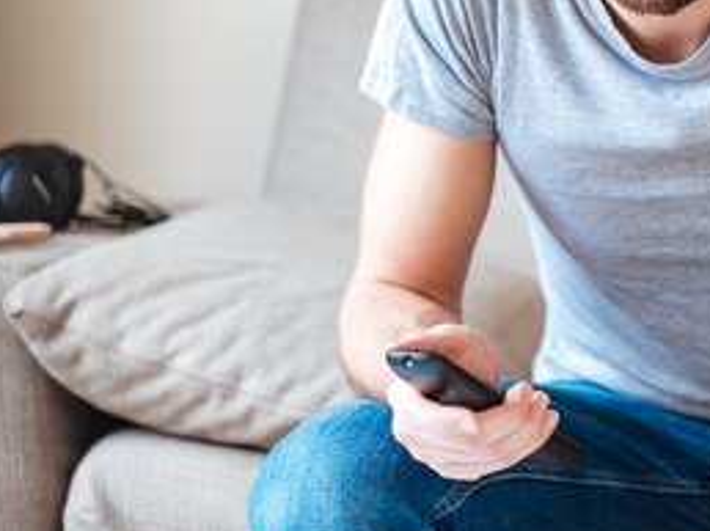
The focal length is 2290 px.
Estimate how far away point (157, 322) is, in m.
2.123
